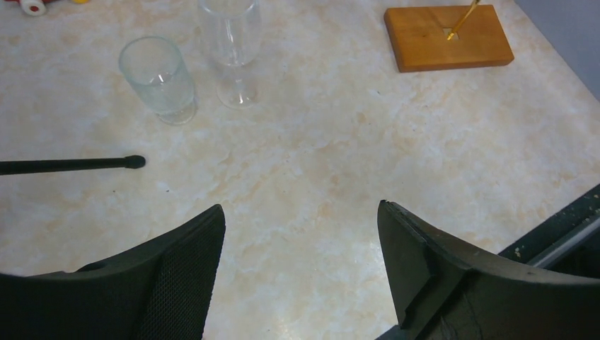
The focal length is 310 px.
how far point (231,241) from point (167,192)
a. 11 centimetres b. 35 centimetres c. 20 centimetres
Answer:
a
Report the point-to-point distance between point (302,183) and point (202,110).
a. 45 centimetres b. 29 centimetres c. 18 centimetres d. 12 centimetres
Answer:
c
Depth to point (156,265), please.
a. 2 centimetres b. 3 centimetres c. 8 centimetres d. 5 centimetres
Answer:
c
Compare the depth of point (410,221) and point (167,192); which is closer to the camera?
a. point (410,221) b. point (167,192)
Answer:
a
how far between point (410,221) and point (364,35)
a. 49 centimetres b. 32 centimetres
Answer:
a
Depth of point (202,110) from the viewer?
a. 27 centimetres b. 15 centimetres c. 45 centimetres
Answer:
c
